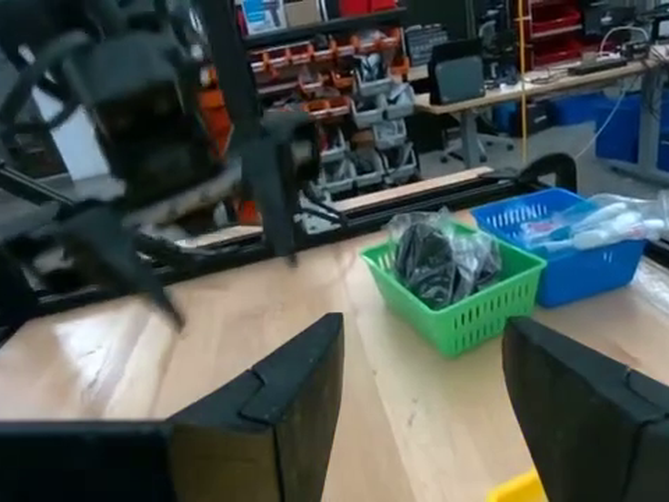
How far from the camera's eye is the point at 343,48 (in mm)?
2049

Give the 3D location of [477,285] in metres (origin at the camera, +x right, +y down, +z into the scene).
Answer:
(0.122, 0.029, 0.372)

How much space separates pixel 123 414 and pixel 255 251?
0.932 feet

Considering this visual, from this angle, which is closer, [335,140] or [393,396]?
[393,396]

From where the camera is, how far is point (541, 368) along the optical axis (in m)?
0.08

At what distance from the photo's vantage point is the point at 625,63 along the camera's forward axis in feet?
7.13

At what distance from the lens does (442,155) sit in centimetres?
361.8

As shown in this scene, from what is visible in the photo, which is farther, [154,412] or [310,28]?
[310,28]

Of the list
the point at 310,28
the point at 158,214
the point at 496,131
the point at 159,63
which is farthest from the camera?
the point at 496,131

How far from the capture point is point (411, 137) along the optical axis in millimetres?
2223

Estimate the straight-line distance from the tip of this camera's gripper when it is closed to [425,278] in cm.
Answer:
27.6

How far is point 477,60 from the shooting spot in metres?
2.02

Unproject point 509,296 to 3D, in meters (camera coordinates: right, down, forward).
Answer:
(0.142, 0.037, 0.351)

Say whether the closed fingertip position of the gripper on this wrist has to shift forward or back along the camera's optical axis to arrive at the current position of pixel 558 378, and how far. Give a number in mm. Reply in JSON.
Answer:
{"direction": "back", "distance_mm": 33}

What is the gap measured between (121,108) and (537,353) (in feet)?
0.78

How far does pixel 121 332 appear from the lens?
54.6 cm

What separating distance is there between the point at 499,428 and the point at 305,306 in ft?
0.86

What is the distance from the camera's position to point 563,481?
7.4 cm

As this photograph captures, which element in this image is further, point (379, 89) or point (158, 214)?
point (379, 89)

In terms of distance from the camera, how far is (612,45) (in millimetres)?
2517

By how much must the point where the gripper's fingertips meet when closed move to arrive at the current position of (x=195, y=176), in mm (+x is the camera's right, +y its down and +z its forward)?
(-103, -64, 169)

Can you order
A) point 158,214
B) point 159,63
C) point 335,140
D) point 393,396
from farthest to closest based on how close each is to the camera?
point 335,140 > point 393,396 > point 158,214 > point 159,63

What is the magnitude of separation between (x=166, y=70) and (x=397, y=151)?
2.08 meters

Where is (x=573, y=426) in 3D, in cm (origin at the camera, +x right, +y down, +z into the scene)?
(3.9, 2.9, 7.0)

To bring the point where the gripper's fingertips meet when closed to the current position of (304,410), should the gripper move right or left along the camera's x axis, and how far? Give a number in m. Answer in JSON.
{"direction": "left", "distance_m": 0.026}

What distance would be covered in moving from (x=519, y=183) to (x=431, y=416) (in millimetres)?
449

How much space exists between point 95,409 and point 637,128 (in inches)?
128.76
